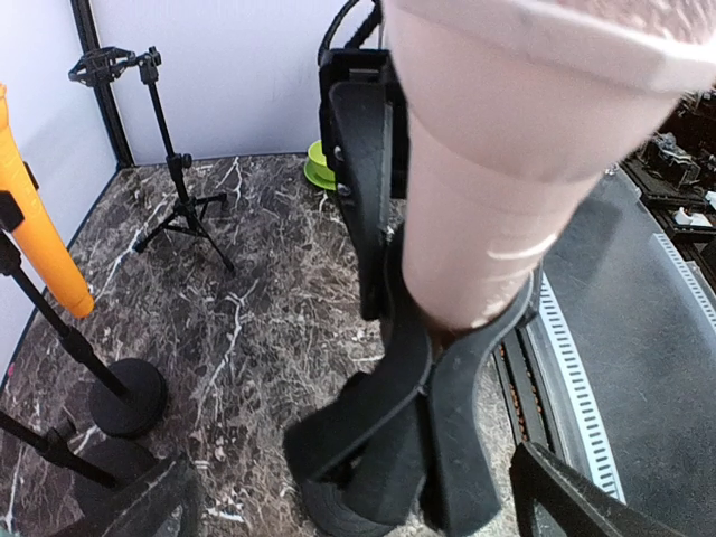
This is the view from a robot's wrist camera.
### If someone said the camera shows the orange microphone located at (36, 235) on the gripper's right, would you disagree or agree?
Disagree

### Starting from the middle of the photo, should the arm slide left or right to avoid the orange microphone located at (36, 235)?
Right

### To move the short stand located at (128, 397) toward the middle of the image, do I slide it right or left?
Right

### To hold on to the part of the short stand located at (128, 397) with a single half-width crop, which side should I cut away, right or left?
Right

